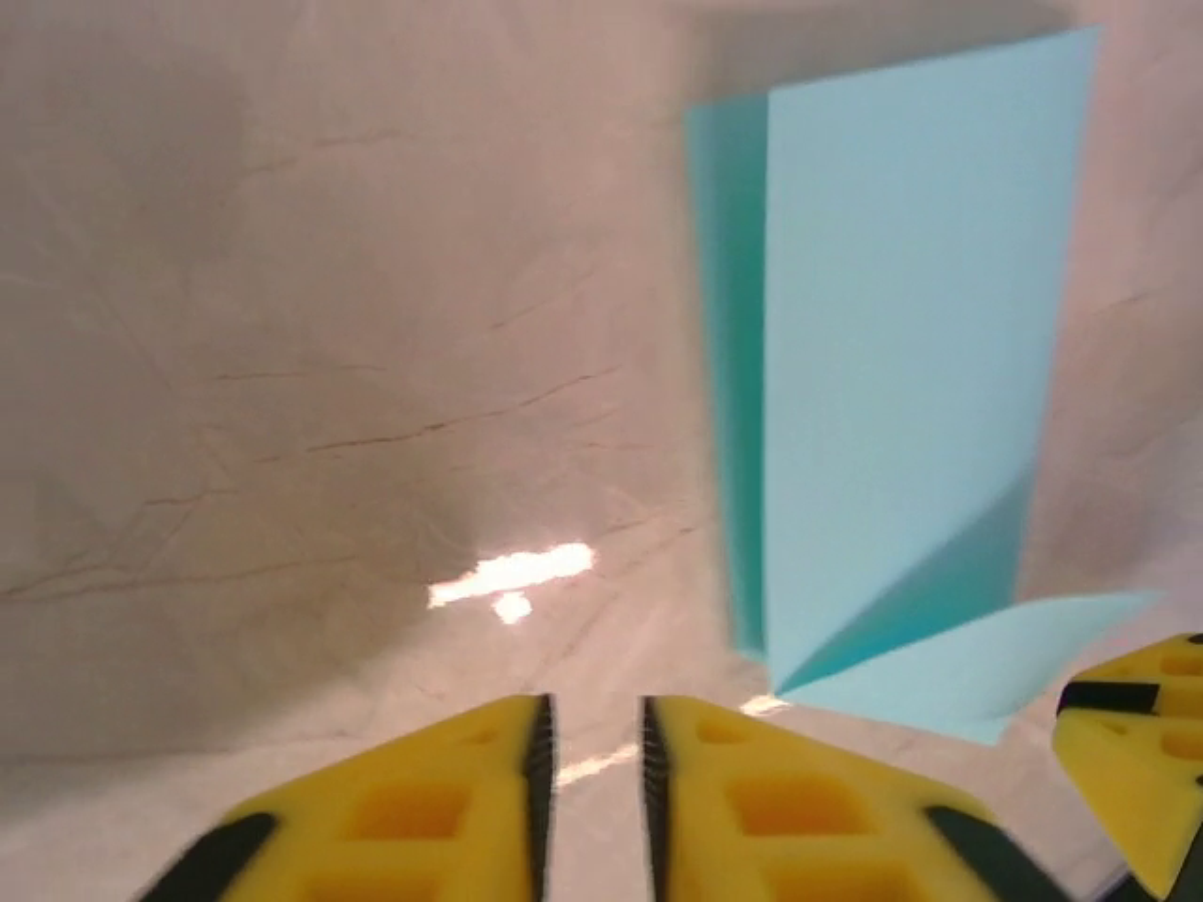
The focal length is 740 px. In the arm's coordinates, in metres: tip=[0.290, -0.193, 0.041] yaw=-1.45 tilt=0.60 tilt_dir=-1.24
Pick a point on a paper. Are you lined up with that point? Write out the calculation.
Paper: pixel (884, 211)
Going straight down, the gripper lands at: (506, 643)
Gap right in the image ≈ 0.075 m
Gap up in the image ≈ 0.060 m
Image right, in the arm's axes = (cos(yaw), sin(yaw)) = (cos(-1.45), sin(-1.45)) = (0.121, -0.993)
Image up, in the arm's axes = (-sin(yaw), cos(yaw)) = (0.993, 0.121)
Move = gap right × image right + gap up × image up = 0.075 × (0.121, -0.993) + 0.060 × (0.993, 0.121) = (0.069, -0.067) m
Goal = tip + move = (0.290, -0.193) + (0.069, -0.067) = (0.359, -0.260) m
Length of the move = √(0.069² + (-0.067)²) = 0.096 m
Lined up (within 0.02 m)? 0.096 ≥ 0.02, so no
